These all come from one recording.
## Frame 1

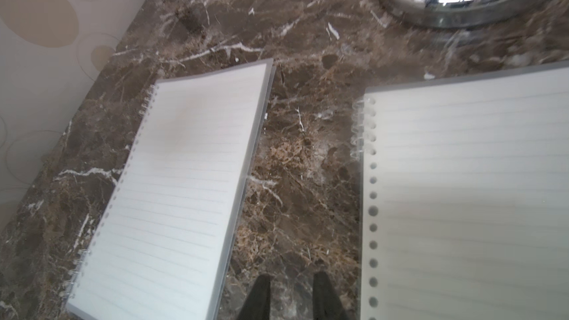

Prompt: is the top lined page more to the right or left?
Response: Left.

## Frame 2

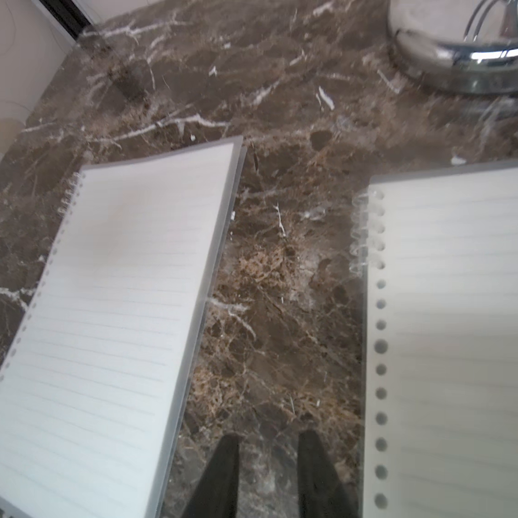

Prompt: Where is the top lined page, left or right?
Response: Left.

